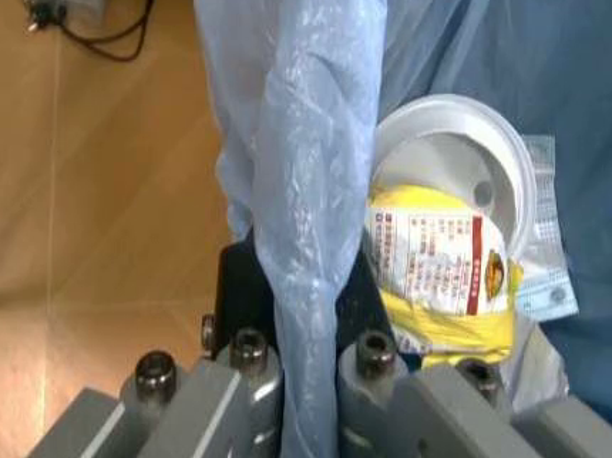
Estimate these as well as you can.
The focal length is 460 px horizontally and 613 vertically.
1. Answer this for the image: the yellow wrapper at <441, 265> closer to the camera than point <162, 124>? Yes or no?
Yes
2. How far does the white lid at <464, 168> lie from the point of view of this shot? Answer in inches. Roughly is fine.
8
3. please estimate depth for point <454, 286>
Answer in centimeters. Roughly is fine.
19
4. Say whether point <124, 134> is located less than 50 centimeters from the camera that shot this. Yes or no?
No
